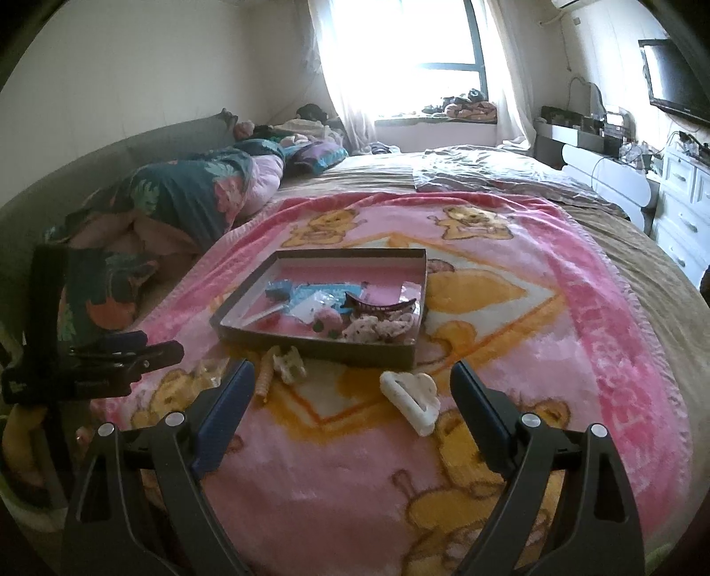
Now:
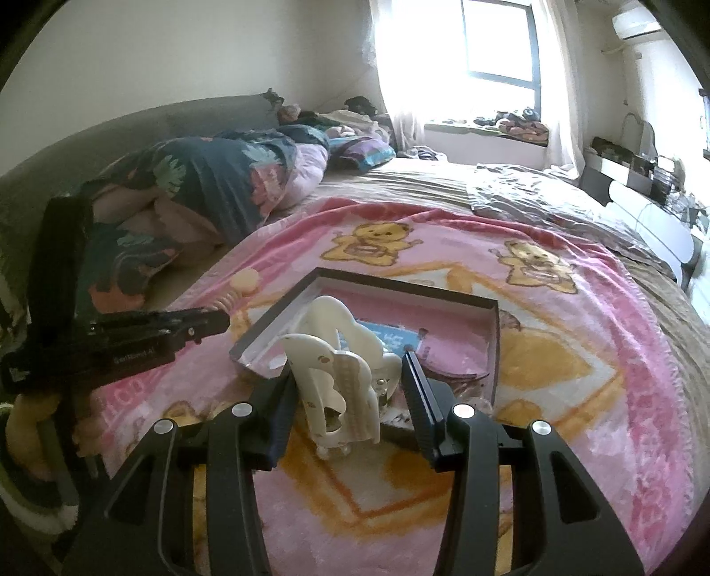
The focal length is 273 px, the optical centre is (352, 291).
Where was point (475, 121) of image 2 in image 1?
[424, 110]
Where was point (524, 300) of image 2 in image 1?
[459, 250]
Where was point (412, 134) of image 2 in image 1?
[364, 132]
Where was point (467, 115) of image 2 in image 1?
[415, 106]
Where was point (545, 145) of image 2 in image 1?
[494, 122]
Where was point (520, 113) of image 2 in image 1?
[466, 96]
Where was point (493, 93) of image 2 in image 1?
[438, 80]
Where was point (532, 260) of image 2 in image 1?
[468, 219]
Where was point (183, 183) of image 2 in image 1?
[158, 202]
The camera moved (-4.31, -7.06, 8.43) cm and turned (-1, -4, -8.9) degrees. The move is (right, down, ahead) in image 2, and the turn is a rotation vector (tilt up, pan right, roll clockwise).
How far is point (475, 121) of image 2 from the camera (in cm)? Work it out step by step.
Match in image 1: (424, 110)
Lens distortion: too large to triangulate
Estimated depth ≈ 222.0 cm
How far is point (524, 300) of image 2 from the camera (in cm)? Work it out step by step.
Match in image 1: (459, 250)
Lens distortion: too large to triangulate
Estimated depth ≈ 40.1 cm
